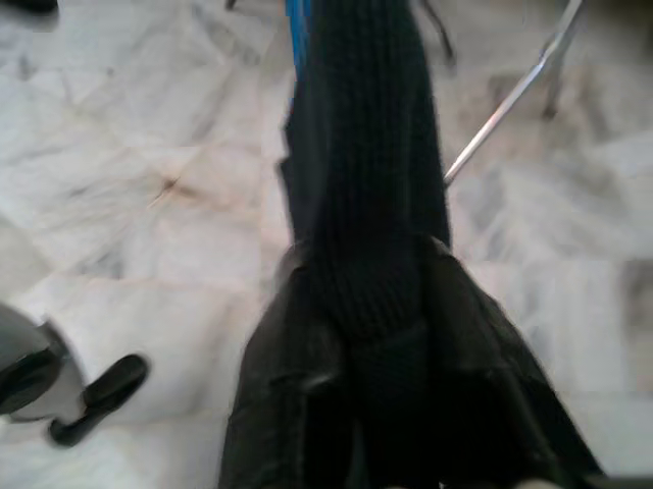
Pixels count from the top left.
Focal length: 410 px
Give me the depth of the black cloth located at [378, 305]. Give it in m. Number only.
0.061
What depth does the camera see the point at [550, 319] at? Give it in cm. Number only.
89.8
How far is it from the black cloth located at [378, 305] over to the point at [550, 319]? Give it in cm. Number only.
98.3
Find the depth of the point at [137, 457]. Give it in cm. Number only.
74.5
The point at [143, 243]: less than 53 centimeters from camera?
No
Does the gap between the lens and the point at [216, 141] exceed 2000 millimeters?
No
